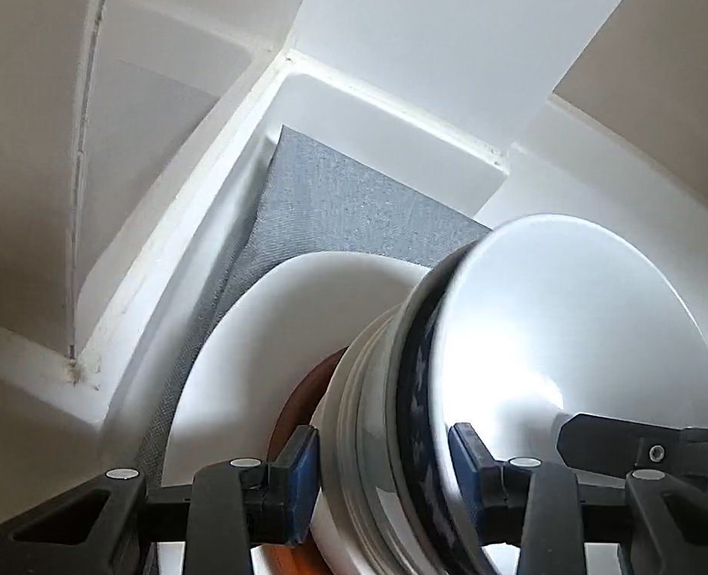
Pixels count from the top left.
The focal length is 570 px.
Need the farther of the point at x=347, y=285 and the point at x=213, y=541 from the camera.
The point at x=347, y=285
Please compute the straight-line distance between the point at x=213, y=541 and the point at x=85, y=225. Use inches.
3.2 inches
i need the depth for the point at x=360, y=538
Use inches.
5.2 inches
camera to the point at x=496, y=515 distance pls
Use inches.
4.0 inches
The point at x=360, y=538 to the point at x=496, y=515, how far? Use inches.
1.8 inches
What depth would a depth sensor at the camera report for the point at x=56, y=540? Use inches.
2.9 inches
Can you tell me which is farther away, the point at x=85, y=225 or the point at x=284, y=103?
The point at x=284, y=103
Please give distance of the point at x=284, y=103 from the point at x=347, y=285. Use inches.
5.1 inches
